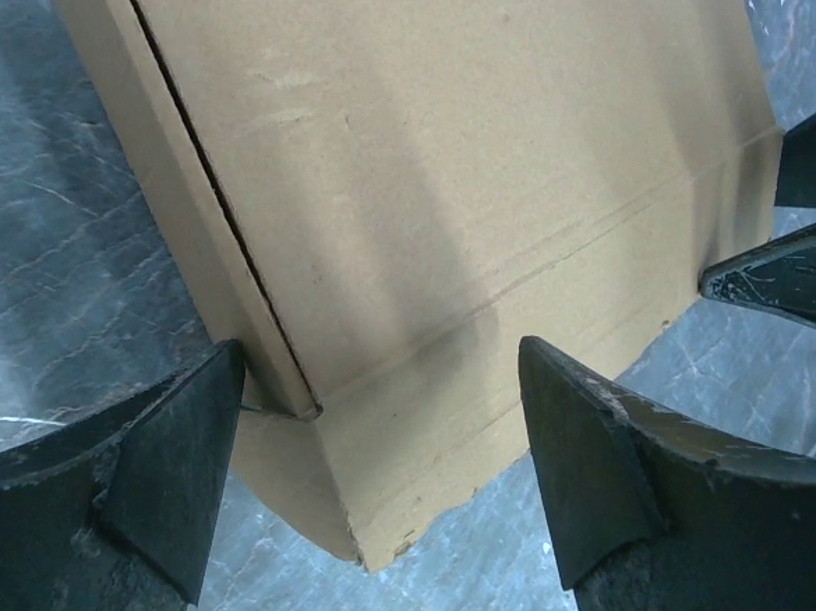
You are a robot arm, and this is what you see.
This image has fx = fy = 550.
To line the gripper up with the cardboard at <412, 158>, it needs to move 1.1 cm to the right.
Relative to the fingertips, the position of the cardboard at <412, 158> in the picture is higher.
